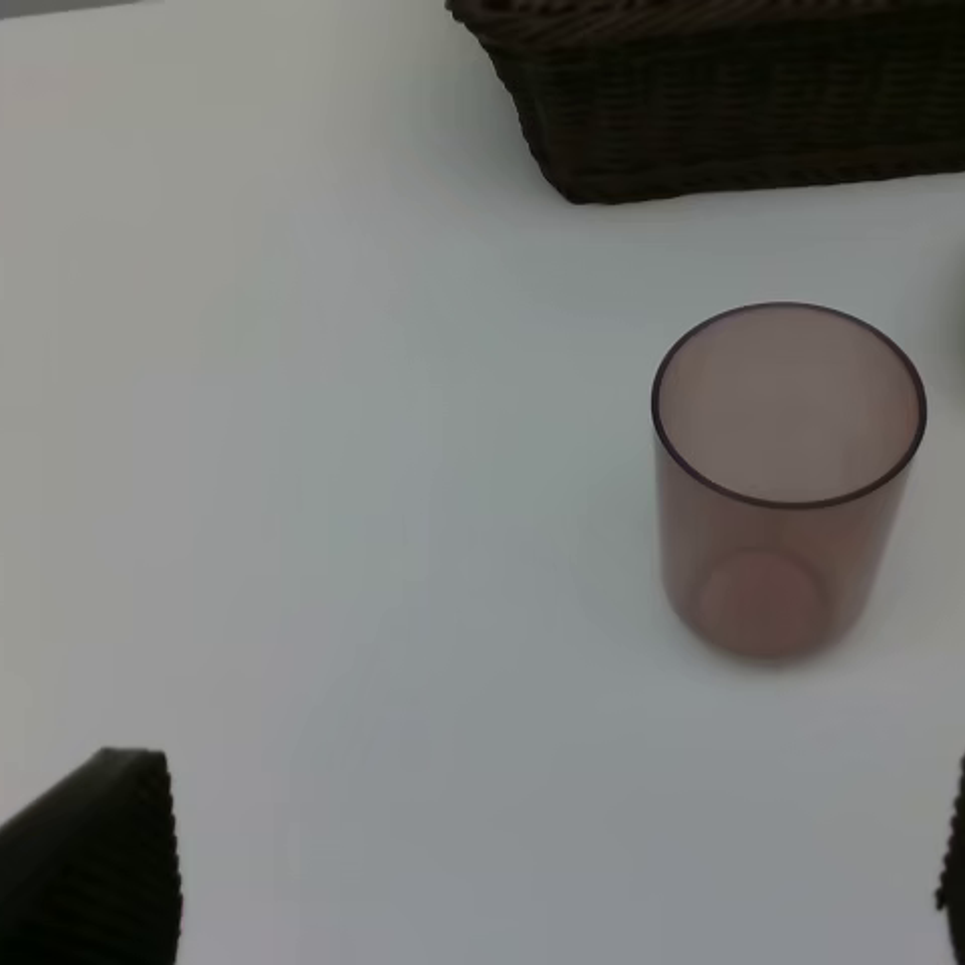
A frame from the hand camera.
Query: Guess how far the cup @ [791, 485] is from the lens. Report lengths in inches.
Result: About 13.4in
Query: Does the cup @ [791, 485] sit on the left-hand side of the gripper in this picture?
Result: No
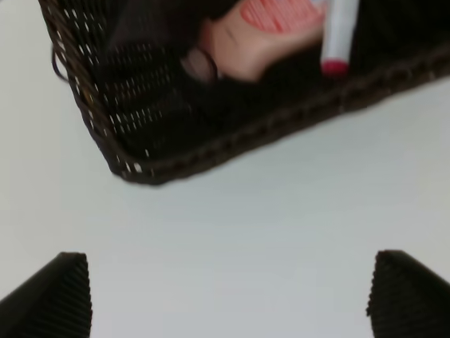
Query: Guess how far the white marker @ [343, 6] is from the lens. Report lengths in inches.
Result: About 10.3in
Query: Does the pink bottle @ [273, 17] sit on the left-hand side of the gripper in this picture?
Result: No
